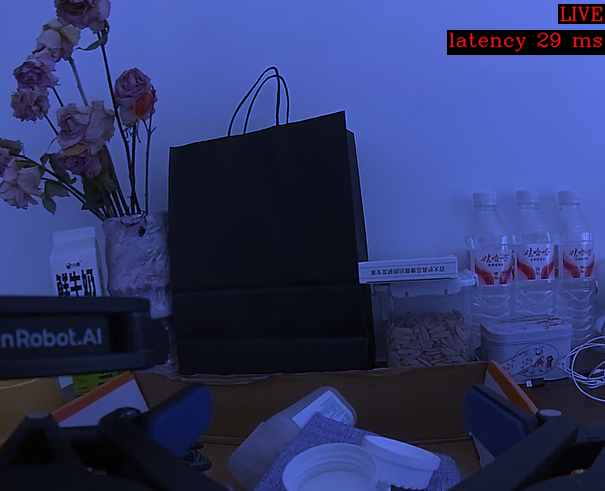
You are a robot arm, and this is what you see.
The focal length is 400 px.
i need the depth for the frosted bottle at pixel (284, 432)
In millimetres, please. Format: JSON {"estimate_mm": 231}
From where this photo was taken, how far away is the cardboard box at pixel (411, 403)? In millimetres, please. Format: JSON {"estimate_mm": 294}
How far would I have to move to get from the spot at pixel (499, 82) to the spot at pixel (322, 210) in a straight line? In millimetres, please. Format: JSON {"estimate_mm": 339}
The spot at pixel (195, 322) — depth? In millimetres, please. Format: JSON {"estimate_mm": 509}
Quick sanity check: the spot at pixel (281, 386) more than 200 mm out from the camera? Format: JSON {"estimate": true}
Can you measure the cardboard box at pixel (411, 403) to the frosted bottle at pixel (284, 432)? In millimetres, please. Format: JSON {"estimate_mm": 118}
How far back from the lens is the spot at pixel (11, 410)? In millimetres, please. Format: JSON {"estimate_mm": 293}
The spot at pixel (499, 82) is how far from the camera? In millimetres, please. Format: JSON {"estimate_mm": 512}
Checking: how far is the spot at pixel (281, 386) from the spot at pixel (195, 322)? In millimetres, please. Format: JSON {"estimate_mm": 231}
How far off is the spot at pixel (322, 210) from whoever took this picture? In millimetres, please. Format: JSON {"estimate_mm": 461}
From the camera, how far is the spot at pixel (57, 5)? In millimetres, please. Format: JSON {"estimate_mm": 331}
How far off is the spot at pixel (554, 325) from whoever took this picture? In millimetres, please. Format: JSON {"estimate_mm": 385}
